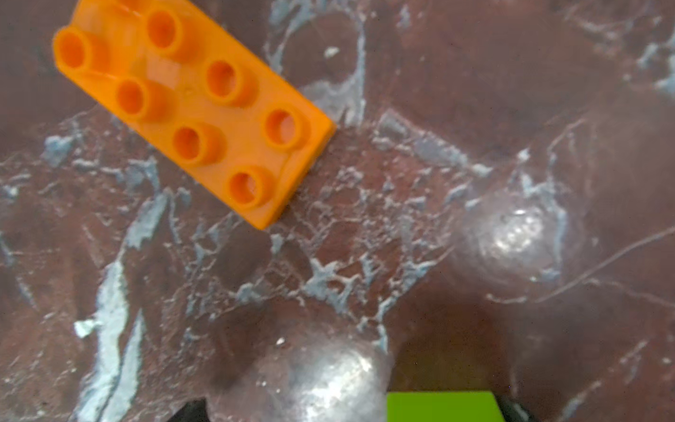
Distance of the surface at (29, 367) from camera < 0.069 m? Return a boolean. False
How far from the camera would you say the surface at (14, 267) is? Estimated at 10.9 cm.
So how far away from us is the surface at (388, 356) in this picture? I'd estimate 9.4 cm.
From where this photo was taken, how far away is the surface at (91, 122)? 9.6 cm.
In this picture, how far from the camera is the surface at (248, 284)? 9.7 cm or so.
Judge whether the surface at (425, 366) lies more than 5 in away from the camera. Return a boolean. False
